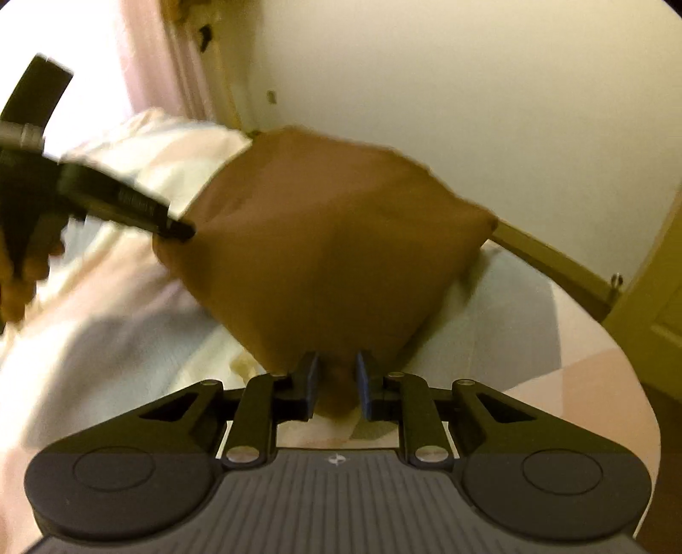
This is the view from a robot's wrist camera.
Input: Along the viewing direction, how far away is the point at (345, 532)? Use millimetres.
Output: 38 millimeters
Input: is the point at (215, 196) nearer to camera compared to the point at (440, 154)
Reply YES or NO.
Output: YES
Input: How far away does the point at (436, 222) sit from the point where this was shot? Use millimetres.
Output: 215 millimeters
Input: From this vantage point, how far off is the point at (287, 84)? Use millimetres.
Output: 1452 millimeters
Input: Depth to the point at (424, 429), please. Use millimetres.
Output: 66 millimeters
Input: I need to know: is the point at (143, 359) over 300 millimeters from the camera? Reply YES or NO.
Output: NO
